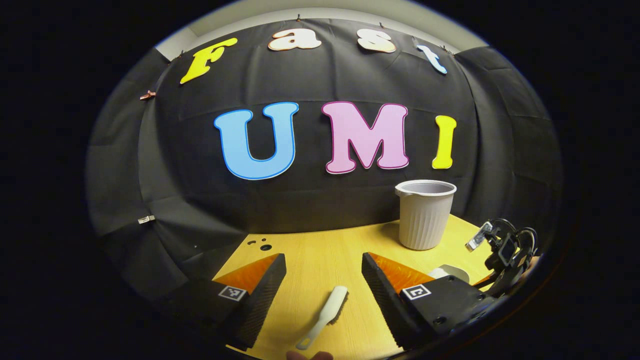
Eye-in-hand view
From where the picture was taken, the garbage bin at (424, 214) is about 45.2 centimeters away.
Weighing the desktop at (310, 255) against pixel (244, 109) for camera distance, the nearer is pixel (244, 109).
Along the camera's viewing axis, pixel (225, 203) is 63.2 centimeters out.
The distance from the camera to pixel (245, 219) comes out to 67.7 centimeters.
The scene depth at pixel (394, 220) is 75.2 centimeters.
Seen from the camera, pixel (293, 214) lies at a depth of 68.7 centimeters.
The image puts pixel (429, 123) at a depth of 57.3 centimeters.
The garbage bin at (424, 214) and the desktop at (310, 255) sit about 47.0 centimeters from each other.
